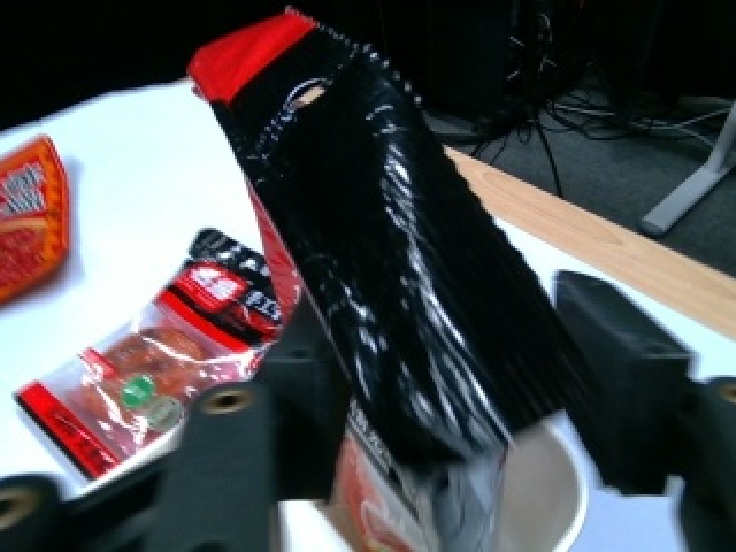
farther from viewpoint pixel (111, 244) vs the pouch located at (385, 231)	pixel (111, 244)
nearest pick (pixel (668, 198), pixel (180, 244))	pixel (180, 244)
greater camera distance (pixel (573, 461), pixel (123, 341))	pixel (123, 341)
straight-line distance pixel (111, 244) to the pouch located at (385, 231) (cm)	37.0
